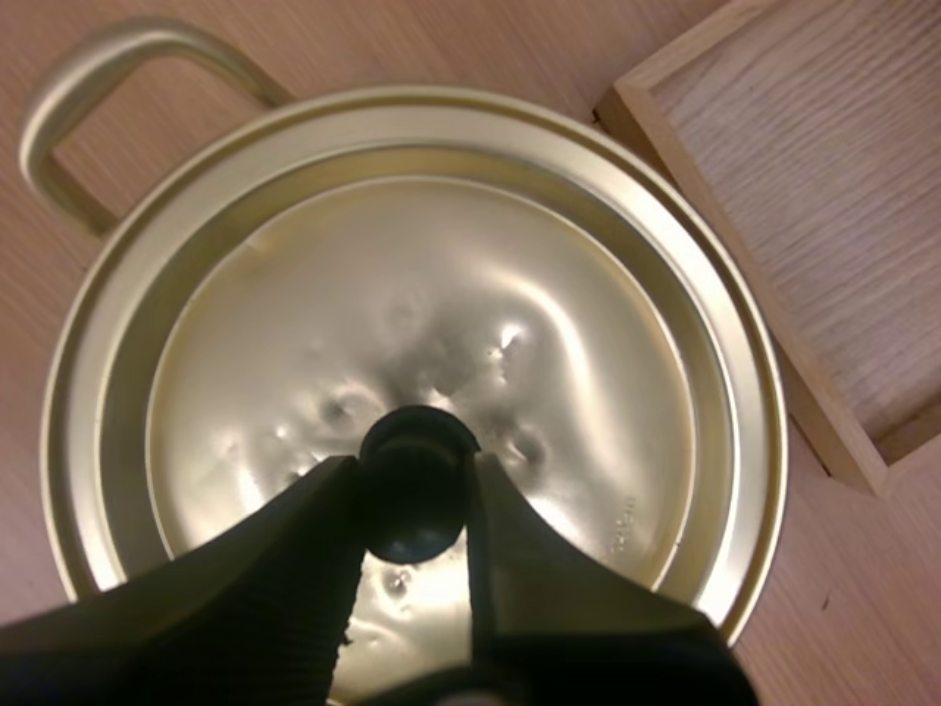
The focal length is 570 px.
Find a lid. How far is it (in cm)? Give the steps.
Location: (377, 250)
Endpoints: (68, 328), (777, 376)
Span in pixels = sqrt((777 - 68)^2 + (376 - 328)^2) = 711 px
Actual span ≈ 16.2 cm
Depth = focal length * actual span / span in pixels = 570 * 16.2 / 711 = 13.0 cm
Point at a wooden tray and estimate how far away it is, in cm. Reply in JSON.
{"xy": [788, 113], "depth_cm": 19.2}
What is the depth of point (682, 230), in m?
0.131
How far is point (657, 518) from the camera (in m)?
0.144
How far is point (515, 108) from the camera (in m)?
0.125
